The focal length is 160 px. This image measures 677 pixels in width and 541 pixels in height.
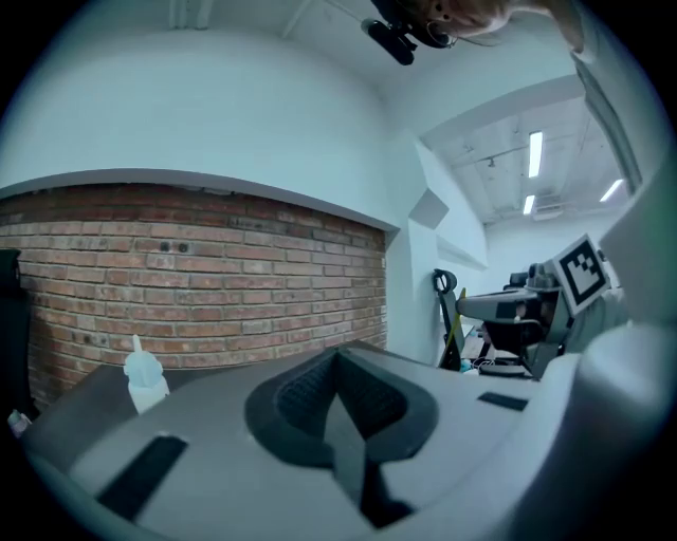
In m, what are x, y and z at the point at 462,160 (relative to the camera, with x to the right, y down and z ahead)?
(2.048, -1.836, 1.918)

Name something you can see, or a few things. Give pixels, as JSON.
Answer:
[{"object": "bottle", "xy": [143, 375]}]

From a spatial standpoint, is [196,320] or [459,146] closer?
[196,320]

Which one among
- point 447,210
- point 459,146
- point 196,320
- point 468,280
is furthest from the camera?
point 468,280

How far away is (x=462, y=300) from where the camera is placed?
0.573ft

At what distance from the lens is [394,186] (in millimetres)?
948

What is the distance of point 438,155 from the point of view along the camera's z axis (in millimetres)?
1835

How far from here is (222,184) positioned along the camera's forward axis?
44.3 centimetres

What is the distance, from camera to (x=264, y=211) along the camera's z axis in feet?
2.006

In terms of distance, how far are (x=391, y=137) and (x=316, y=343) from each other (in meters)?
1.440

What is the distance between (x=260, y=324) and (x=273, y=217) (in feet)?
1.466

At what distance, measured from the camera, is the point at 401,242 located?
934 millimetres

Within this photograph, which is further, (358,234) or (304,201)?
(358,234)

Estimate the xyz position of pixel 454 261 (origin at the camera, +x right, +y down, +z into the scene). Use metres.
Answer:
(1.625, -0.134, 1.956)

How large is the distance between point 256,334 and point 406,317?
0.803m

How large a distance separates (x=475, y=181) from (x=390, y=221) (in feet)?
10.451

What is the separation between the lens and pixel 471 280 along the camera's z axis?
2499 mm

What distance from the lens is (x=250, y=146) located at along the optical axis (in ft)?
1.485
